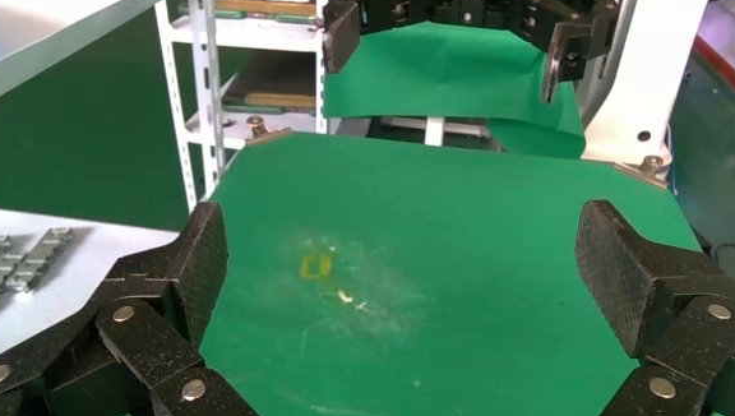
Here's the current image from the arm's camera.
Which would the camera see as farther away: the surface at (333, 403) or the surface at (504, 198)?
The surface at (504, 198)
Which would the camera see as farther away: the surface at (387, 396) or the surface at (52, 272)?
The surface at (52, 272)
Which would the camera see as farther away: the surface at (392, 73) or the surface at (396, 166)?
The surface at (392, 73)
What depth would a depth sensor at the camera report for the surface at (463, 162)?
About 74.9 centimetres
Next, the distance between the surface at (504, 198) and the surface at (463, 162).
About 8.6 centimetres
